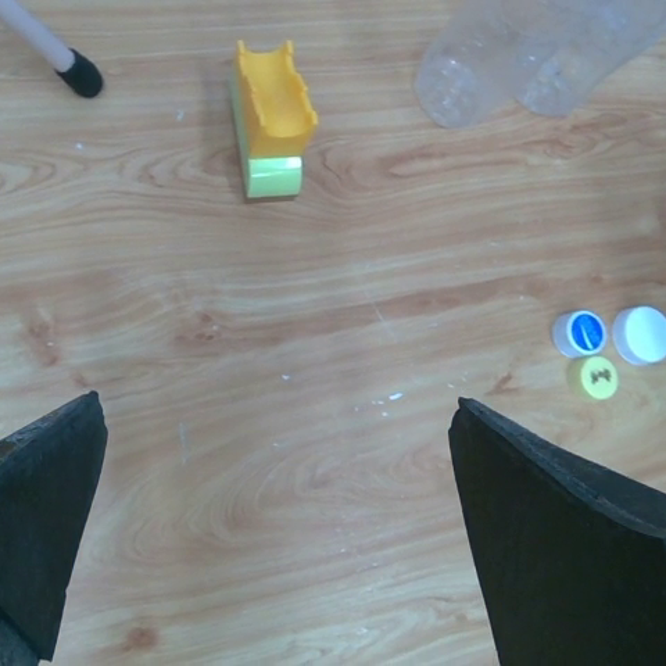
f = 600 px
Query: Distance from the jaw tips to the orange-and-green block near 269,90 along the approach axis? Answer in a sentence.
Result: The remaining forward travel before the fingers are even with the orange-and-green block near 269,90 is 24.0 centimetres.
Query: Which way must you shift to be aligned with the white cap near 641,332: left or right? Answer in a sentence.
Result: To center on the white cap near 641,332, the arm must translate right.
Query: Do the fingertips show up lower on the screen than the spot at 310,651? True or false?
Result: False.
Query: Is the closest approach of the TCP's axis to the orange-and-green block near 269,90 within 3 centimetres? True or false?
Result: false
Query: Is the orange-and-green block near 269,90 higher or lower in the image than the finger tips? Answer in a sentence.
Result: The orange-and-green block near 269,90 is higher in the image.
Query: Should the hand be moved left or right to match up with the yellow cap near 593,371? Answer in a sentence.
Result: Measured against the claw, the yellow cap near 593,371 lies right.
